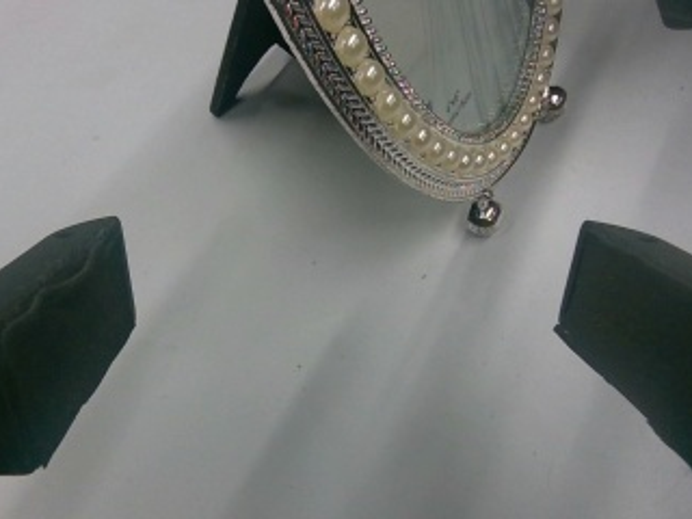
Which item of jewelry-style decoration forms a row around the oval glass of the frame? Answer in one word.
Pearls

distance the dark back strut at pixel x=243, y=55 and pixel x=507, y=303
Around 137 mm, point to point.

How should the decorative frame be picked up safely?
Grip it gently by its outer edges, without pressing on the glass.

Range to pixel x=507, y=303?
147 mm.

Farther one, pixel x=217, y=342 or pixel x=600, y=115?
Looks like pixel x=600, y=115.

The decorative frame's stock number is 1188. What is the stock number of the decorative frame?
1188

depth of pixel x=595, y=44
I'd estimate 199 mm.

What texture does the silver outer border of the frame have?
It has a raised, braided-looking texture.

